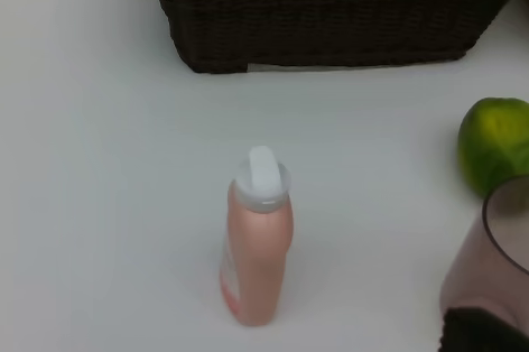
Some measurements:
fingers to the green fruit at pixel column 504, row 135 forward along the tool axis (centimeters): 30.6
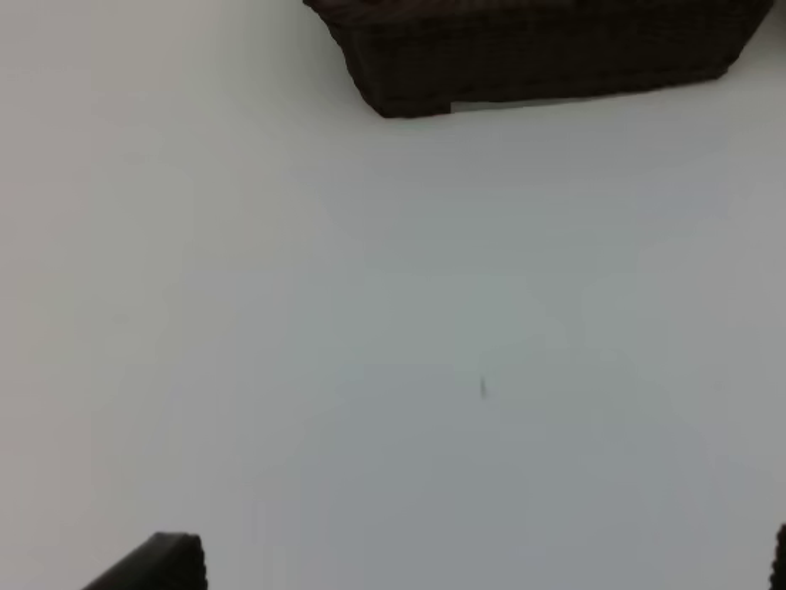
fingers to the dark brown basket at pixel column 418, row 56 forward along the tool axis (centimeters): 39.5
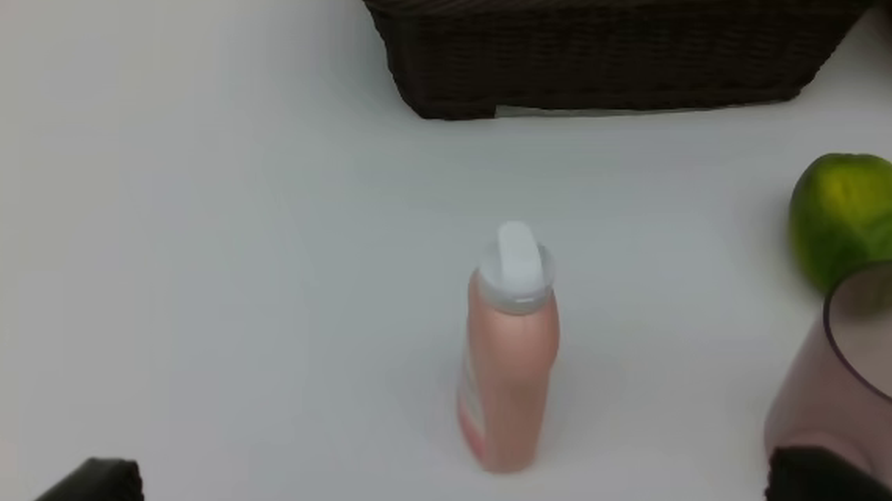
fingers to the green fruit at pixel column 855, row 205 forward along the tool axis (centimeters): 30.6
